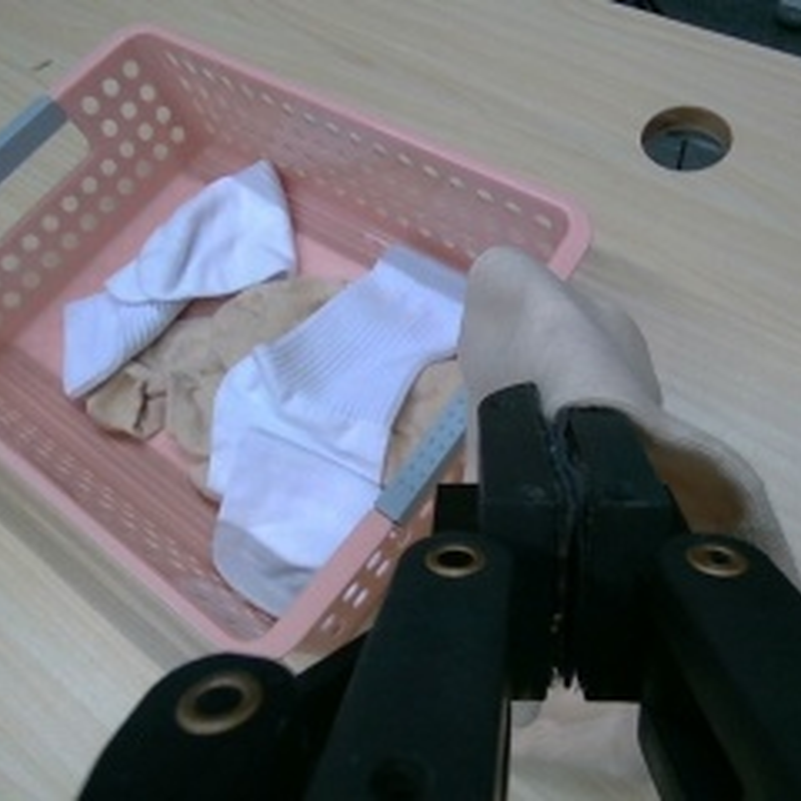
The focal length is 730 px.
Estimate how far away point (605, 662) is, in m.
0.080
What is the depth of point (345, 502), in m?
0.327
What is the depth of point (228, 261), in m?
0.393
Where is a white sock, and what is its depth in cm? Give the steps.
Location: (312, 395)
Endpoints: (228, 371), (385, 453)
Apparent span = sqrt((385 - 228)**2 + (453 - 371)**2) = 177 px
True span ~ 8.6 cm
Depth = focal length * true span / apparent span = 730 * 8.6 / 177 = 35.5 cm
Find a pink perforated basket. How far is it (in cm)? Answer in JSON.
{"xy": [165, 115], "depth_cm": 42.1}
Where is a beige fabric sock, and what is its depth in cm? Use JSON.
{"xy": [552, 338], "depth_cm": 13.0}
